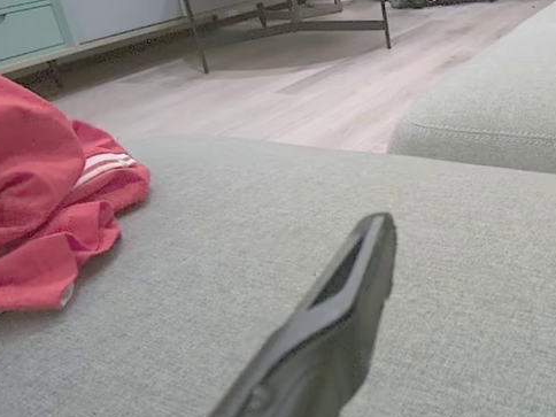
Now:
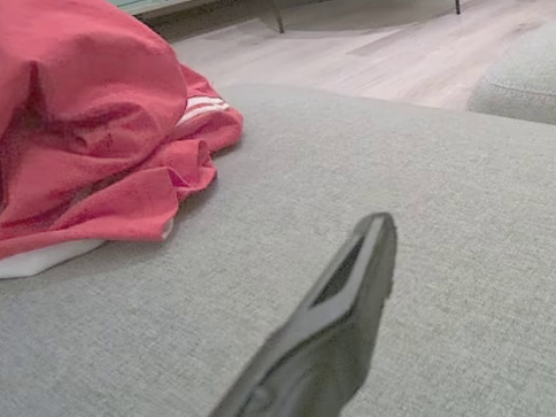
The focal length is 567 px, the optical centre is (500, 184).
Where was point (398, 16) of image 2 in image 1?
[327, 52]
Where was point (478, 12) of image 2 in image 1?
[409, 45]
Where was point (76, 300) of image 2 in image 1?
out of view
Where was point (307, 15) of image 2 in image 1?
[233, 54]
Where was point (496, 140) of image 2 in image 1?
[408, 183]
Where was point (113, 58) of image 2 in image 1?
out of view
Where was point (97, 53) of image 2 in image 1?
out of view
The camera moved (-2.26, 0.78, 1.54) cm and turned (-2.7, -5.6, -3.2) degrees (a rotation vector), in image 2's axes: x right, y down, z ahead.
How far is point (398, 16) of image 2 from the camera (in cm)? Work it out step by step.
Match in image 1: (327, 52)
Lens distortion: small
With the camera's turn undone = (327, 52) rotated by (2.7, 5.6, 3.2) degrees = (392, 19)
Shift in x = 392 − 398 = -6 px, too small to triangulate
Depth by eye ≈ 235.8 cm
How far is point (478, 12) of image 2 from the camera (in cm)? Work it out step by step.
Match in image 1: (409, 45)
Lens distortion: small
With the camera's turn undone = (409, 45) rotated by (2.7, 5.6, 3.2) degrees = (473, 15)
Shift in x = 473 − 478 = -5 px, too small to triangulate
Depth by eye ≈ 236.8 cm
